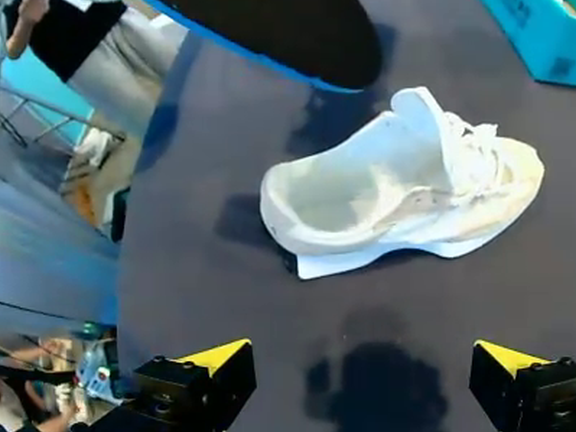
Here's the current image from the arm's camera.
Query: In terms of distance from the camera, does the spot at (472, 192) exceed the spot at (454, 107)? Yes or no?
Result: No.
Query: If you stretched a string from the spot at (313, 359) straight to the spot at (269, 137), how long would it be, in millimeters?
Result: 274 millimetres.
Query: Which is nearer in depth, the spot at (282, 279) or the spot at (269, 137)?
Result: The spot at (282, 279).
